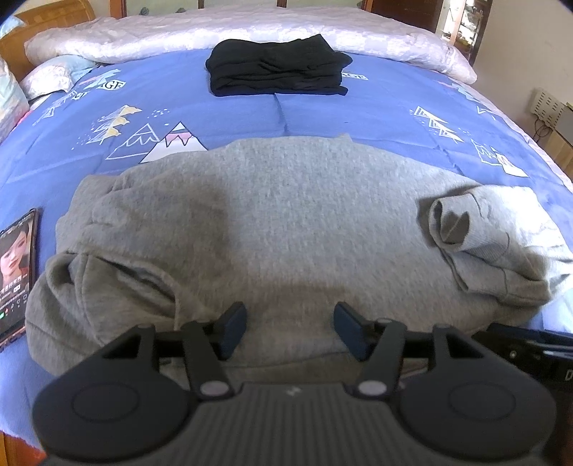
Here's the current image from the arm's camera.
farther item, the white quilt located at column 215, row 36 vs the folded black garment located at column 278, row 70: The white quilt
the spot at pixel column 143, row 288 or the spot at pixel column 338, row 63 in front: The spot at pixel column 143, row 288
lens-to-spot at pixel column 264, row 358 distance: 14 cm
